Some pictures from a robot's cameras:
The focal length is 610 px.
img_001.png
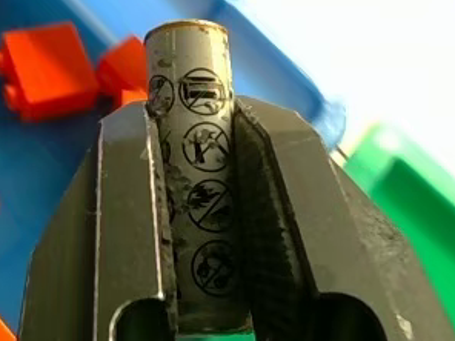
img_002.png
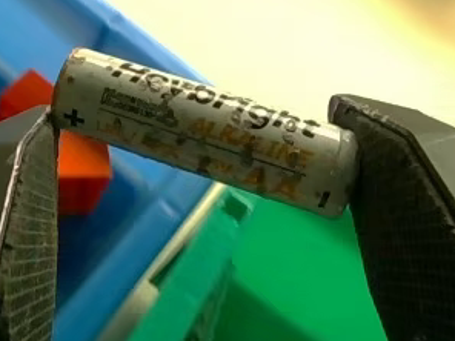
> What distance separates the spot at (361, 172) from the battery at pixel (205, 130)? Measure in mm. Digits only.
24
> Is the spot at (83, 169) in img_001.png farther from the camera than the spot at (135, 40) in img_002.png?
no
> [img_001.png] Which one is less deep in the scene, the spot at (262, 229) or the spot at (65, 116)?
spot at (262, 229)
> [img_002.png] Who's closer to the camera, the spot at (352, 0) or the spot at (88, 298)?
spot at (88, 298)
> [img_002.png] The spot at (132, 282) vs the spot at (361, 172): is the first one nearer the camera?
no
